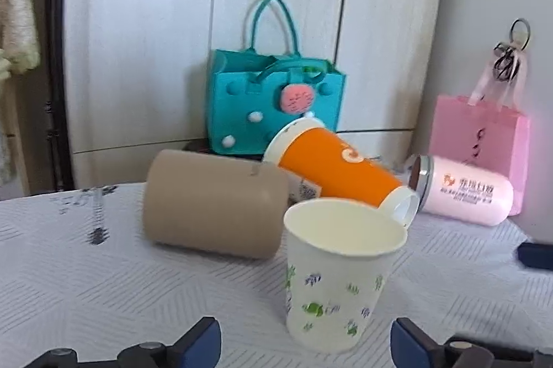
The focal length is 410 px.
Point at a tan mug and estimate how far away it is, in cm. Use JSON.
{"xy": [214, 204], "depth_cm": 29.4}
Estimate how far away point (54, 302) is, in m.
0.254
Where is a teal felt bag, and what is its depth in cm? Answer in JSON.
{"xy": [255, 94], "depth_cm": 83.0}
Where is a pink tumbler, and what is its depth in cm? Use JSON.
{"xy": [469, 193], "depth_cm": 41.3}
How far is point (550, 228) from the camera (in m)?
0.882
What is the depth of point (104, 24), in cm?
77.7
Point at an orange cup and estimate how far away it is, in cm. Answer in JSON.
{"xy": [325, 166], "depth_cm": 36.9}
